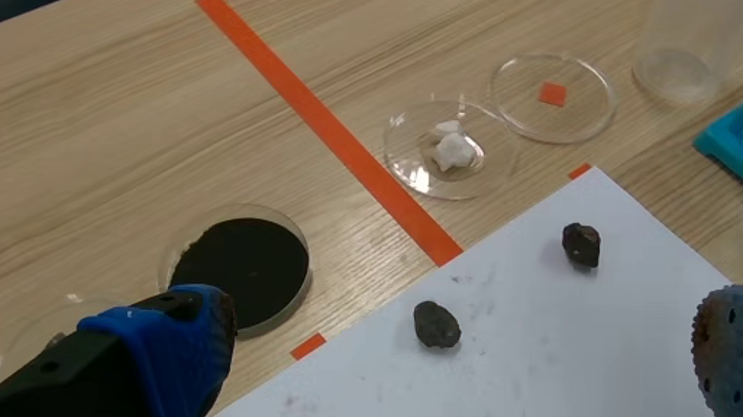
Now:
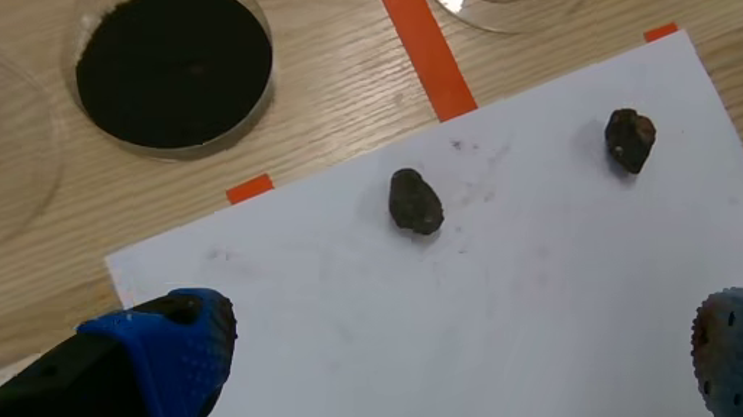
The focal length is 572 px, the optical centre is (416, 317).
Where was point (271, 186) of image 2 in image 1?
[324, 340]
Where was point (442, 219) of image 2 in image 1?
[460, 332]
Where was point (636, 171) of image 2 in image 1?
[595, 265]
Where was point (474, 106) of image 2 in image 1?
[460, 250]
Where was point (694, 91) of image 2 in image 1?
[618, 203]
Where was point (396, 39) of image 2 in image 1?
[391, 221]
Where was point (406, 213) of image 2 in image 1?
[431, 333]
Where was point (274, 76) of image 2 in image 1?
[311, 264]
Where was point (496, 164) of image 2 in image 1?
[488, 286]
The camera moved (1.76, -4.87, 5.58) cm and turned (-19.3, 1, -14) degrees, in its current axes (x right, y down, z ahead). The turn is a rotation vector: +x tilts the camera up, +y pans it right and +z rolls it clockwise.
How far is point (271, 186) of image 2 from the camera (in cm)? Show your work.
In image 1: (324, 340)
Lens distortion: small
Without the rotation = (324, 340) rotated by (19.3, -1, 14) degrees = (330, 118)
Disparity in y = 118 - 186 = -68 px
Pixels from centre = 118 - 317 = -199 px
Depth = (focal length * move down - pixels from centre * move ahead) / disparity = (572 * (-4.87) - (-199) * 5.58) / (-68) = (-2785.64 - (-1110.42)) / (-68) = -1675.22 / (-68) = 24.6 cm
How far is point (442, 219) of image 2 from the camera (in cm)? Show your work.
In image 1: (460, 332)
Lens distortion: small
Without the rotation = (460, 332) rotated by (19.3, -1, 14) degrees = (471, 145)
Disparity in y = 145 - 219 = -74 px
Pixels from centre = 145 - 317 = -172 px
Depth = (focal length * move down - pixels from centre * move ahead) / disparity = (572 * (-4.87) - (-172) * 5.58) / (-74) = (-2785.64 - (-959.76)) / (-74) = -1825.88 / (-74) = 24.7 cm
